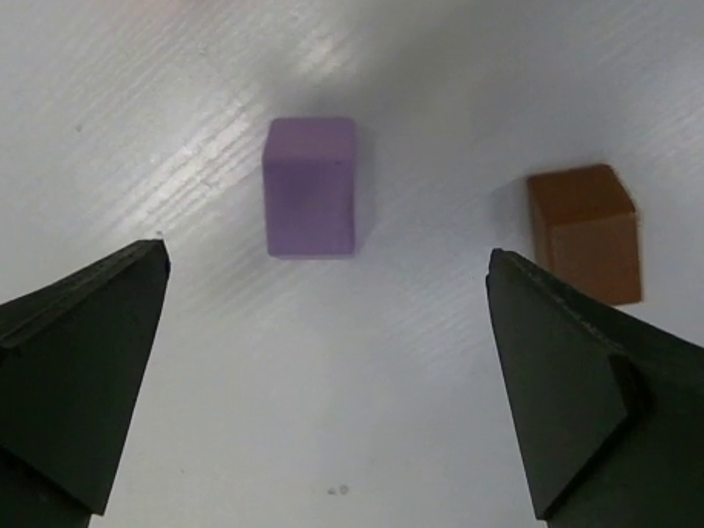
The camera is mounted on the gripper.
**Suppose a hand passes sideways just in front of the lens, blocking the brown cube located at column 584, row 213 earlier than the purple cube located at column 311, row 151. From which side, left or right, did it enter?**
right

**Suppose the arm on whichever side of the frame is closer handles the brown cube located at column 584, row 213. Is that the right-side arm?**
yes

